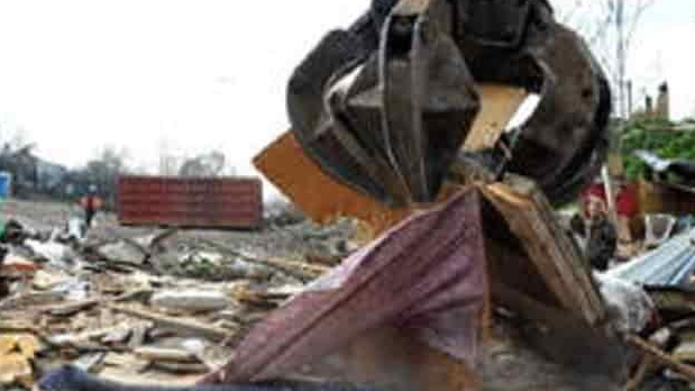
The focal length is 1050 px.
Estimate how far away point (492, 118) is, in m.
4.254
